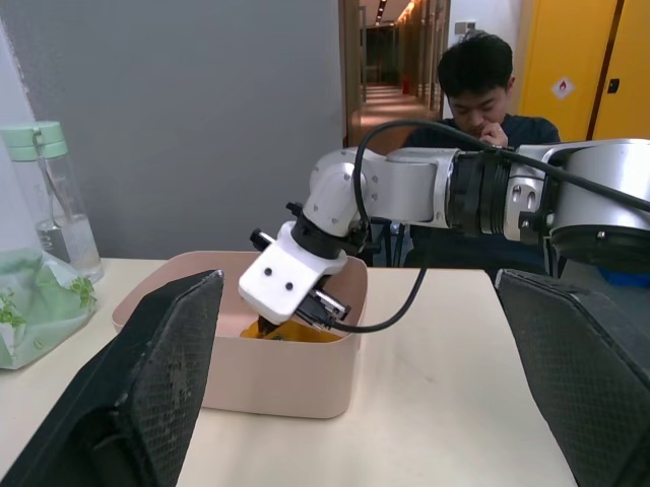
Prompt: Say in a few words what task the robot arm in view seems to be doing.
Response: Reaching into a pink bin

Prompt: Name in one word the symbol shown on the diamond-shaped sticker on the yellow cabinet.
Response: Flame

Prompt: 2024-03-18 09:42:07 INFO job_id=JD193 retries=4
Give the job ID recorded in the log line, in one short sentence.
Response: The job ID is JD193.

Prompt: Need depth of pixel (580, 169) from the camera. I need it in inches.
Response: 9.1 inches.

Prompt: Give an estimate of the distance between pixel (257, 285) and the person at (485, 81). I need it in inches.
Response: 32.9 inches.

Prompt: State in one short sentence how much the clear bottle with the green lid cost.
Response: The photo can't show what the bottle cost.

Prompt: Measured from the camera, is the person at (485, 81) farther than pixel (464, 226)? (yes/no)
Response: Yes.

